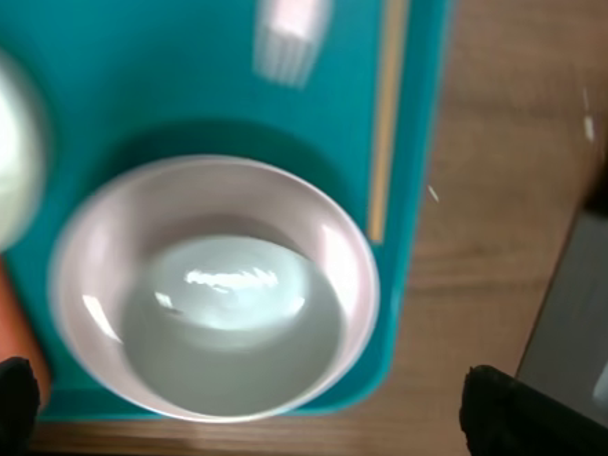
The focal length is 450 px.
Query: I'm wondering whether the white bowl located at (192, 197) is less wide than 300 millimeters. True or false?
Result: true
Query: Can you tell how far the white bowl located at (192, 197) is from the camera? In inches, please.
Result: I'd estimate 9.7 inches.
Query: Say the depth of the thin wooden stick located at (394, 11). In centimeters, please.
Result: 20.8 centimeters or so.
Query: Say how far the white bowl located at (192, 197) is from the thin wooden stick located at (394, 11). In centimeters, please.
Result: They're about 13.6 centimeters apart.
